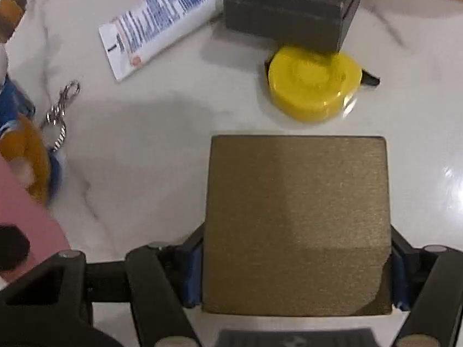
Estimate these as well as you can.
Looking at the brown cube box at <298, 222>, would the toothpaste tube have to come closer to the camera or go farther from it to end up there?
closer
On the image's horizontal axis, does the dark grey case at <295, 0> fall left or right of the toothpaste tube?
right
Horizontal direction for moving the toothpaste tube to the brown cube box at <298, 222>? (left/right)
right
